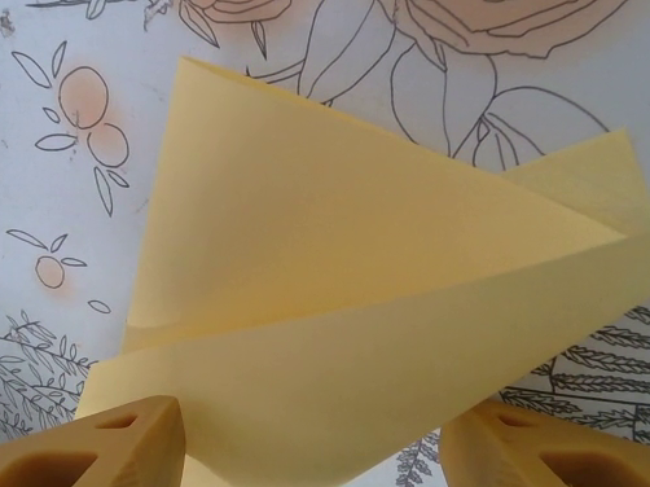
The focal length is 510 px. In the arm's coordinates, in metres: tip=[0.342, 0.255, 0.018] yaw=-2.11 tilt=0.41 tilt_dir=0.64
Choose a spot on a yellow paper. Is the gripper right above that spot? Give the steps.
Yellow paper: at (343, 286)
Going straight down, the gripper lands at: (317, 420)
Offset right in the image ≈ 0.003 m
Offset up in the image ≈ 0.025 m
Image right, in the arm's axes = (cos(yaw), sin(yaw)) = (cos(-2.11), sin(-2.11)) = (-0.513, -0.858)
Image up, in the arm's axes = (-sin(yaw), cos(yaw)) = (0.858, -0.513)
Move = offset right × image right + offset up × image up = 0.003 × (-0.513, -0.858) + 0.025 × (0.858, -0.513) = (0.020, -0.015) m
New position = tip + move = (0.342, 0.255) + (0.020, -0.015) = (0.362, 0.240) m
Distance to move = √(0.020² + (-0.015)²) = 0.025 m
Lined up (within 0.02 m)? 0.025 ≥ 0.02, so no
